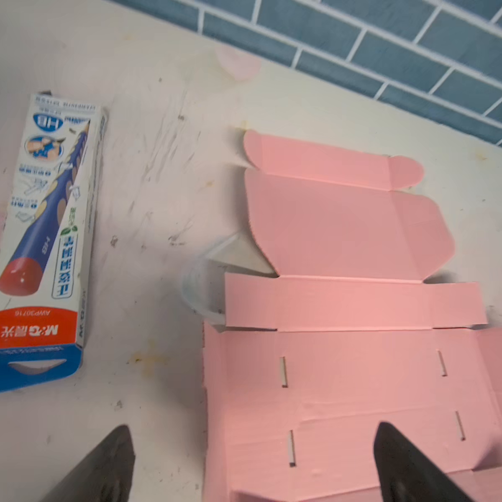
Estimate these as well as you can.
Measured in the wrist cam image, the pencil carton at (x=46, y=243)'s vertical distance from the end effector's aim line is 24 mm up.
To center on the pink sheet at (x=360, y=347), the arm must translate right.
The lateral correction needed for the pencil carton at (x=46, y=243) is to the left.
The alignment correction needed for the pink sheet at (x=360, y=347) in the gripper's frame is 92 mm right and 65 mm down.
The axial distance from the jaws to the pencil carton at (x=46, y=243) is 110 mm.
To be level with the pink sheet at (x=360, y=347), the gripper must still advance 117 mm.
